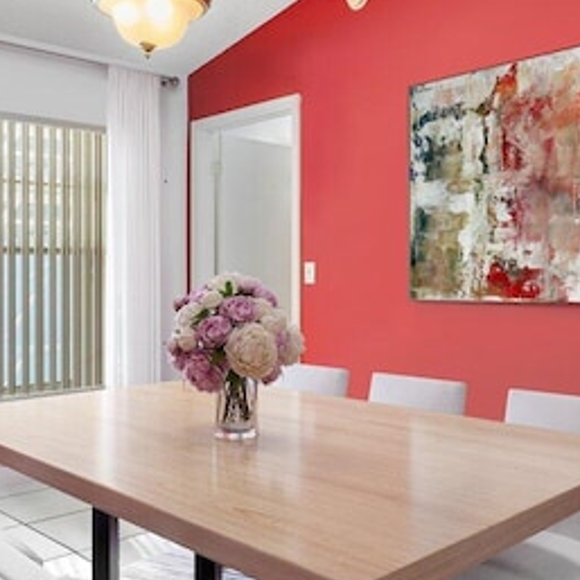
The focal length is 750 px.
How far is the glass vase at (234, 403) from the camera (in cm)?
209.6
